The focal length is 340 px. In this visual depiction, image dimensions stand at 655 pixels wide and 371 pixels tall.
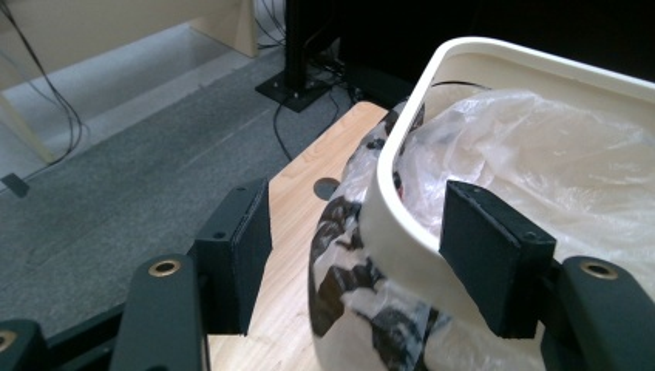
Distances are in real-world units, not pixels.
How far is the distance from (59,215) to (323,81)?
133.8 cm

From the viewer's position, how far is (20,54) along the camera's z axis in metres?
1.117

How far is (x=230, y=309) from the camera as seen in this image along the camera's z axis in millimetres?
72

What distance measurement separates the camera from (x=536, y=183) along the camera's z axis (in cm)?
23.5

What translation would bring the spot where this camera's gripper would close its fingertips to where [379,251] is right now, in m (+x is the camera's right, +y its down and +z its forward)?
(0.012, 0.020, 0.026)

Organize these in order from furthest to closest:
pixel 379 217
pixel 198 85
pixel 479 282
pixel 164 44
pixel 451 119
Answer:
pixel 164 44, pixel 198 85, pixel 451 119, pixel 379 217, pixel 479 282

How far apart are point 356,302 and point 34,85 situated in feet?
6.893

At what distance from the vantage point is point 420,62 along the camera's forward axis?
142.0cm

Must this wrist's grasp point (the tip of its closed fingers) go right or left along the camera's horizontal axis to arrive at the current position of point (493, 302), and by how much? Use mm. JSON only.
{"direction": "right", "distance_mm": 28}

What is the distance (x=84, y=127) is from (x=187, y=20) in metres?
0.681

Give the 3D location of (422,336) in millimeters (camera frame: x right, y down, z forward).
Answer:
(38, 60, 133)

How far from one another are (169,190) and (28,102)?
36.76 inches

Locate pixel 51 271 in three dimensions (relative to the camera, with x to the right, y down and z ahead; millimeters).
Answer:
(-903, 280, 1088)

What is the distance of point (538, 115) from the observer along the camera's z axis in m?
0.224

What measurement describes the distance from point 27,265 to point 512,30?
178.3cm

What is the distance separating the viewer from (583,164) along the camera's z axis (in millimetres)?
227

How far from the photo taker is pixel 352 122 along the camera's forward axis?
2.194ft

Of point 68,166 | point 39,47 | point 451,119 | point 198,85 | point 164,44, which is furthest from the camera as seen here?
point 164,44

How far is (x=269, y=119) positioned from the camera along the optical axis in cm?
164.3

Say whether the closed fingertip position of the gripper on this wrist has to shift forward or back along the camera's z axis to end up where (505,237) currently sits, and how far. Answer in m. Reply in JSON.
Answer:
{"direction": "back", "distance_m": 0.042}

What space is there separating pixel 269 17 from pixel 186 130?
1044 millimetres

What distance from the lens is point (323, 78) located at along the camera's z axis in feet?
6.135

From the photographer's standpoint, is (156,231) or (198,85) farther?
(198,85)

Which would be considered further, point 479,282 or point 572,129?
point 572,129

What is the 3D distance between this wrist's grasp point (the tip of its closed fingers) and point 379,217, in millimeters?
25

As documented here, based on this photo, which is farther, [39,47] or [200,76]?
[200,76]

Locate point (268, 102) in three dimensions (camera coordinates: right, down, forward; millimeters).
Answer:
(-307, -427, 1729)
